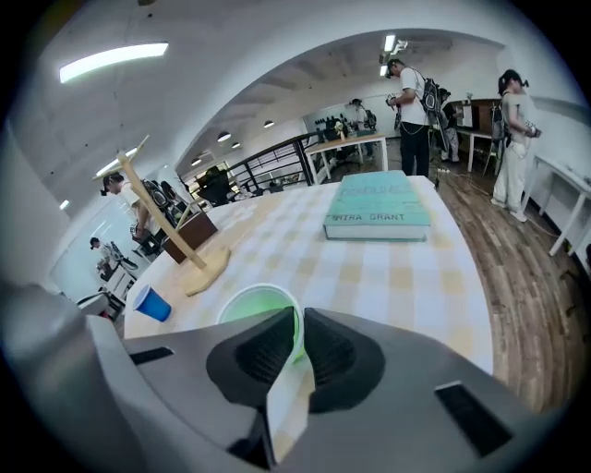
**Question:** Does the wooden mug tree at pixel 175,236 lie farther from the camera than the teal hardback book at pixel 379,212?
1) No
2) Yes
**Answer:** 2

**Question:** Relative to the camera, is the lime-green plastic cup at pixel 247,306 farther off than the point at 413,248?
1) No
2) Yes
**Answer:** 1

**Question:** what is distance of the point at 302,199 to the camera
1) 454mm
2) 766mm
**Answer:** 1

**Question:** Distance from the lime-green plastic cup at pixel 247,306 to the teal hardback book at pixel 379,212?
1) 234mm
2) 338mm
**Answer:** 1

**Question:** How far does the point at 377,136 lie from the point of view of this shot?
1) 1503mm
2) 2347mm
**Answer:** 1

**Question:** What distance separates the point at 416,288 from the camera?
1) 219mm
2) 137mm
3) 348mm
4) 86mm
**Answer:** 2

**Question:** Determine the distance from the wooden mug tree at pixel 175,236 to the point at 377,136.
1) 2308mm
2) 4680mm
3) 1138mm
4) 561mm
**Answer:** 1

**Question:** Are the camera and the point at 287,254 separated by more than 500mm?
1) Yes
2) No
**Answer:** 2

